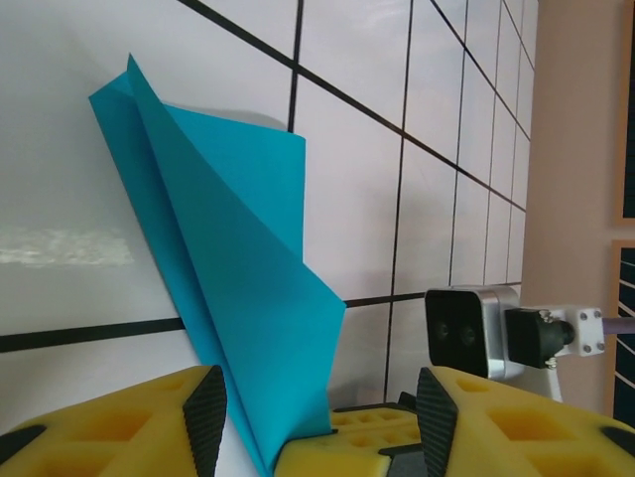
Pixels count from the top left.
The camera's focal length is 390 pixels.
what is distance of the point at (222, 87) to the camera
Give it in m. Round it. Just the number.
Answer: 0.13
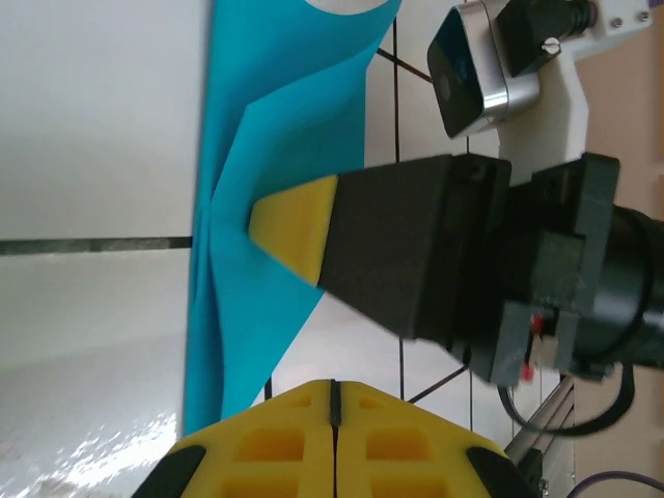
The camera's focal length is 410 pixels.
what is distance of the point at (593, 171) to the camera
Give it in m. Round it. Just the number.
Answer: 0.11
